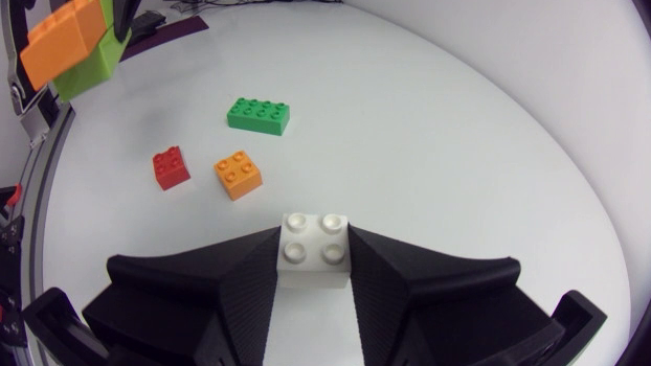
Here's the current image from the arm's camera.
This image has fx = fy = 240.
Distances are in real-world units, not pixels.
How far is the spot at column 496, row 172 to the spot at column 359, row 357? Roughly is fine.

10 in

What's the range from the camera to the spot at column 496, row 172? Roughly is fine.

10 in

In terms of distance from the camera, does the spot at column 210, row 182 exceed the spot at column 387, row 90?

no

Estimate depth: the spot at column 255, row 187. Roughly is fine.

8 in

What's the depth to the spot at column 254, row 43? Roughly is fine.

16 in

